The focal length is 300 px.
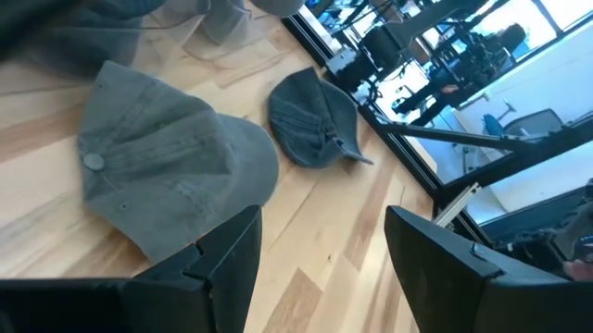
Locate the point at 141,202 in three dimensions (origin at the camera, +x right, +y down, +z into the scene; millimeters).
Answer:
(-131, 27, 249)

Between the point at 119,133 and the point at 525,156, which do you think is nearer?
the point at 119,133

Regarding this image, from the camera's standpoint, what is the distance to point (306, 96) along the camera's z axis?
1.768ft

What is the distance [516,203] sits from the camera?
3.562m

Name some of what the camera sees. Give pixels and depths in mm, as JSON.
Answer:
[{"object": "grey cap", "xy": [167, 176], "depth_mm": 276}]

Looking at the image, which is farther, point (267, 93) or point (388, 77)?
point (388, 77)

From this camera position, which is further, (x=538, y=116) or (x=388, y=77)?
(x=538, y=116)

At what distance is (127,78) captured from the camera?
0.281m

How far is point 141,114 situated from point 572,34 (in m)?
4.752

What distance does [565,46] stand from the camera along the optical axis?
3.439 metres

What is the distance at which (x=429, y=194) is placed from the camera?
2.472 feet

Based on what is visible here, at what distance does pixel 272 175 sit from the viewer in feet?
1.290

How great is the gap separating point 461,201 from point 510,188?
12.302 ft

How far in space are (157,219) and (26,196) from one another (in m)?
0.110

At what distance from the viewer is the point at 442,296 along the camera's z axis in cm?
7.2

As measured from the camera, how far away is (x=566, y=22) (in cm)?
332.7

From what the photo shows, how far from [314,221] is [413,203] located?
33.0cm

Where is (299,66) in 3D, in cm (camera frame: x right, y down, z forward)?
(0.2, -22.1, 64.1)
